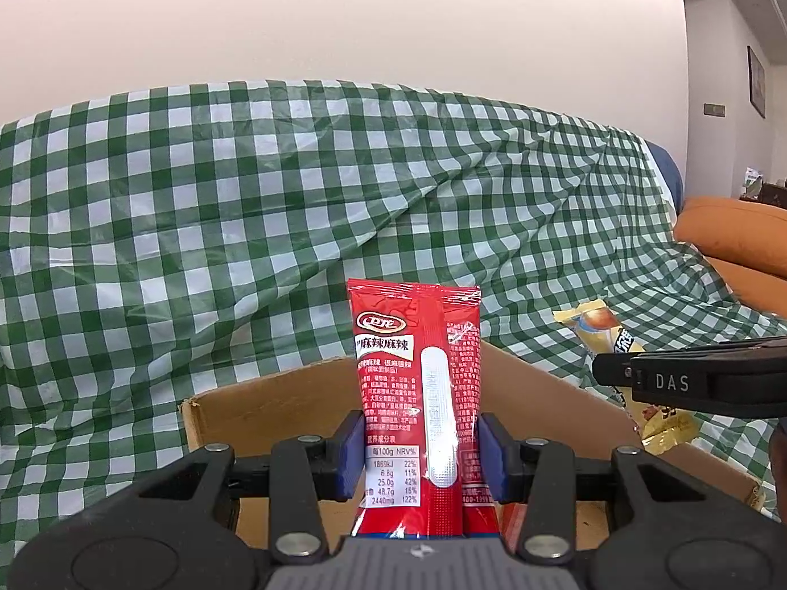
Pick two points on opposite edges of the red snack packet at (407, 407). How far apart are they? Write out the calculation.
Physical size ≈ 4.2 cm
Edge pixels: (363, 408), (477, 407)
Apparent size = √((477 - 363)² + (408 - 407)²) = 114 px
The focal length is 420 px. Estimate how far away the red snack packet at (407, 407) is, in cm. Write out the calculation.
Depth = focal length · physical size / apparent size = 420 · 4.2 / 114 = 15.5 cm
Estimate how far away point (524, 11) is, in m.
0.889
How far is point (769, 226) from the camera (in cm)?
89.7
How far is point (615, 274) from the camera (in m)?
0.956
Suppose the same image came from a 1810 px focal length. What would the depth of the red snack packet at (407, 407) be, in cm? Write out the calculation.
Depth = focal length · physical size / apparent size = 1810 · 4.2 / 114 = 66.7 cm
